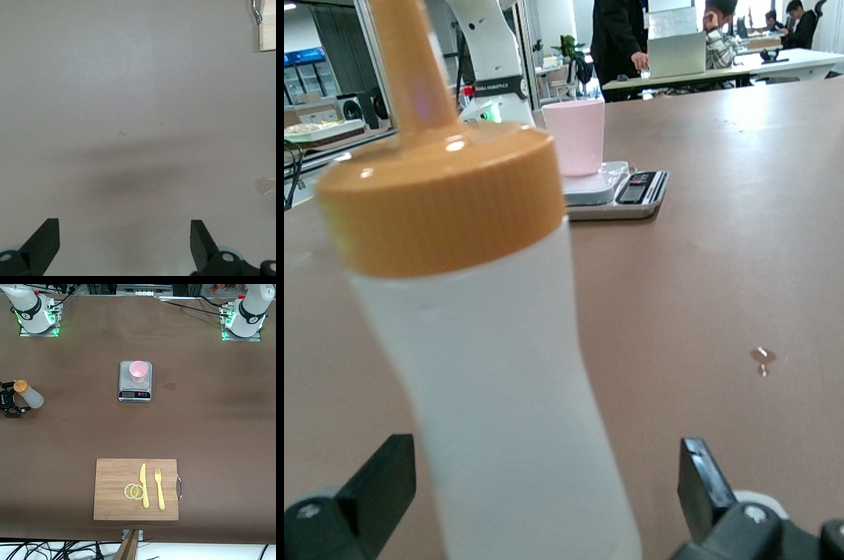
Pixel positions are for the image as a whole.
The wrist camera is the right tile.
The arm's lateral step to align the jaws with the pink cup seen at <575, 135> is 0.8 cm right.
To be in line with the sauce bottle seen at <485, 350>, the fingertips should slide 1.0 cm left.
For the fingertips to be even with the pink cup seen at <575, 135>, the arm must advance 39.0 cm.
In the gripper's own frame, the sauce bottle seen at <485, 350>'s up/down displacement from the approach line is 5.3 cm up.
